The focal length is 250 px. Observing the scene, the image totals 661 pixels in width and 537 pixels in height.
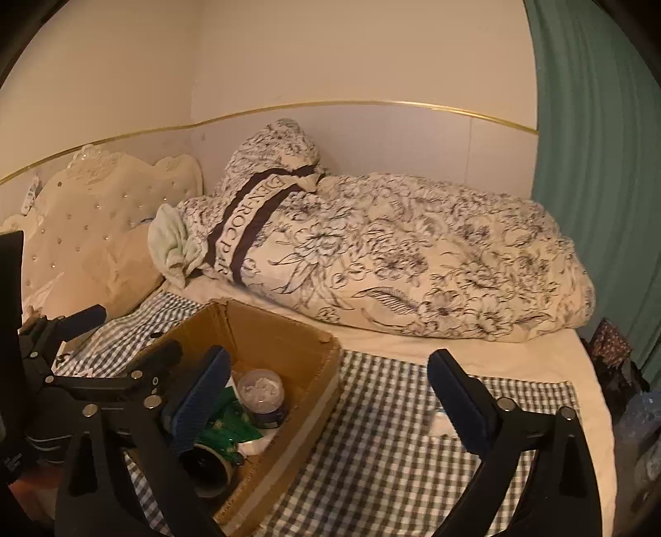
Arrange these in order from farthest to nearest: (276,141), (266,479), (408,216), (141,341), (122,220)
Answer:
(122,220), (276,141), (408,216), (141,341), (266,479)

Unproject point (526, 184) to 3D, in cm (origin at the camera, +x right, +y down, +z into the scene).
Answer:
(89.4, -42.4, 85.2)

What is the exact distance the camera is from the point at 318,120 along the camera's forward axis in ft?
3.636

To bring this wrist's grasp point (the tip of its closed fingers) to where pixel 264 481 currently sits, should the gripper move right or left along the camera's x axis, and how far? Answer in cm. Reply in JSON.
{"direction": "left", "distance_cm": 6.3}

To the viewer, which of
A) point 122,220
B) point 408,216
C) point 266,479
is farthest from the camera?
point 122,220

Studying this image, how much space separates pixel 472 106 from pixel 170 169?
5.653ft

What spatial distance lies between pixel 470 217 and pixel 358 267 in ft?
1.291

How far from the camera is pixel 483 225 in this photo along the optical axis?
61.7cm

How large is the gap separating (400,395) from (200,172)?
180.0 centimetres

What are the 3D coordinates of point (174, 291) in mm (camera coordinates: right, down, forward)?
(-476, 43, 679)

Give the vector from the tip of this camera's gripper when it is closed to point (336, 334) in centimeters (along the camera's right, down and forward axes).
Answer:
(1.3, 8.6, 41.2)

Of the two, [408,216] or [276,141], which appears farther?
[276,141]

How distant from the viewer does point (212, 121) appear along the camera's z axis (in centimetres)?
133.0

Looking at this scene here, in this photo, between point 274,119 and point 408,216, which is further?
point 274,119

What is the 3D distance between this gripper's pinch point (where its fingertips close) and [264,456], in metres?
0.142

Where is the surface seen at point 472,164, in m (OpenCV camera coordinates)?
(0.636, -0.507, 0.928)

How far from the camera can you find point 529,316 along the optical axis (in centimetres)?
44.9

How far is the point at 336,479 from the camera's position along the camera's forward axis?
0.889ft

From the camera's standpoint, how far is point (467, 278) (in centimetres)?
50.1

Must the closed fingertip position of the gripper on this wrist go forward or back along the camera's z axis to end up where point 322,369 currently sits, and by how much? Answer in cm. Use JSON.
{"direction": "forward", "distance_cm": 14.6}

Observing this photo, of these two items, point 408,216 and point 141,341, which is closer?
point 141,341

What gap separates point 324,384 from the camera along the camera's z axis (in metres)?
0.283

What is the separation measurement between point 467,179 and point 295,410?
1.148m

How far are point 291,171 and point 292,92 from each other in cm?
72.0

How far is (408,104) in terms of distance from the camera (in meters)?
0.916

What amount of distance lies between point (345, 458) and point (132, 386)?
0.318 m

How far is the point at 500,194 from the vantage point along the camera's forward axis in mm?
675
